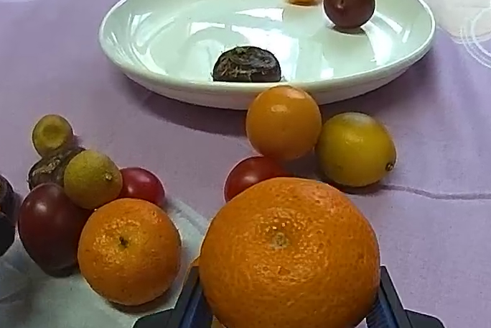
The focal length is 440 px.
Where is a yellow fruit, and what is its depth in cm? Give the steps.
Position in the image: (353, 148)
Endpoints: (316, 149), (395, 149)
Size in the image = 395 - 316 = 79 px
Physical size ≈ 3.9 cm
Distance = focal length × physical size / size in the image = 440 × 3.9 / 79 = 21.7 cm
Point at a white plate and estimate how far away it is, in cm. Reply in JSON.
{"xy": [166, 34], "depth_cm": 34.7}
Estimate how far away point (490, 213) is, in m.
0.208
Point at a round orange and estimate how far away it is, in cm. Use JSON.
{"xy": [289, 259], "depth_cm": 9.9}
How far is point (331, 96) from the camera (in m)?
0.247
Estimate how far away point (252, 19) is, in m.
0.367
